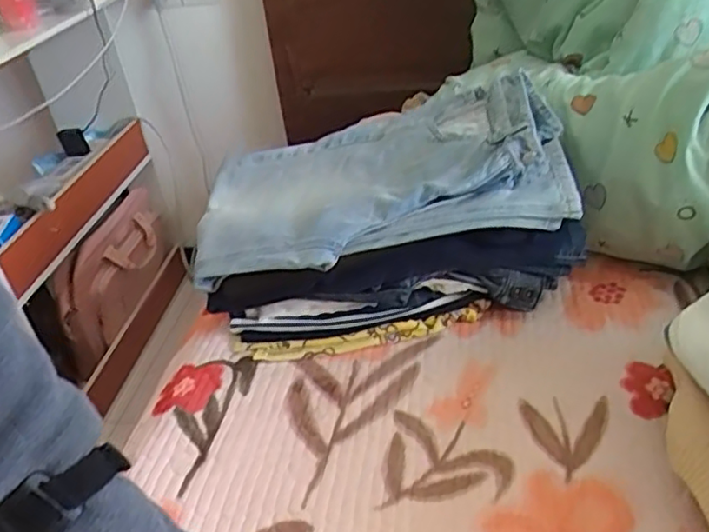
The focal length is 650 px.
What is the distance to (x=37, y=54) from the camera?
1.339 meters

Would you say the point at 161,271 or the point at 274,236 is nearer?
the point at 274,236

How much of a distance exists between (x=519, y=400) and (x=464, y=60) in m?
0.807

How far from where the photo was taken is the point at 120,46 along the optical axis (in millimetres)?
1387

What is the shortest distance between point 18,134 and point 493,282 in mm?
1151

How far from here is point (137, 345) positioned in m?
1.591

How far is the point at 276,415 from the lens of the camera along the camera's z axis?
2.477ft

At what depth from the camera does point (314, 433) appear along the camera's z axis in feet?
2.408

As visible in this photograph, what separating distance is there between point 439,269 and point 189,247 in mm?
1010

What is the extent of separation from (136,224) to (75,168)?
0.188m

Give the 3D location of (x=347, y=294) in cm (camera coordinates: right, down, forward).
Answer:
(-0.9, 3.7, 84.2)

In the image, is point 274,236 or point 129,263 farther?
point 129,263

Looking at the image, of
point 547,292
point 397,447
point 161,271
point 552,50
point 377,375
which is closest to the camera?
point 397,447

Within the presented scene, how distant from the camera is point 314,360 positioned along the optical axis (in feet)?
2.702

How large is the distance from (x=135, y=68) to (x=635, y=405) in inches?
47.11

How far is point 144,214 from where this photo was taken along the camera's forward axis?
147.6 centimetres

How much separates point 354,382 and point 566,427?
24.9 centimetres

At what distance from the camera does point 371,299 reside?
2.771 feet

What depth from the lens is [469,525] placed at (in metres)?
0.617

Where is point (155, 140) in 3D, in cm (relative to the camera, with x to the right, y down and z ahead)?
(-45.8, -28.8, 148.1)

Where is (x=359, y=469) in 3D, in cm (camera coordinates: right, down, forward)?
(0.5, 21.6, 68.4)

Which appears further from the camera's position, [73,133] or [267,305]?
[73,133]

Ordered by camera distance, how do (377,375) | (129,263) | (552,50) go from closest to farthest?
(377,375), (552,50), (129,263)
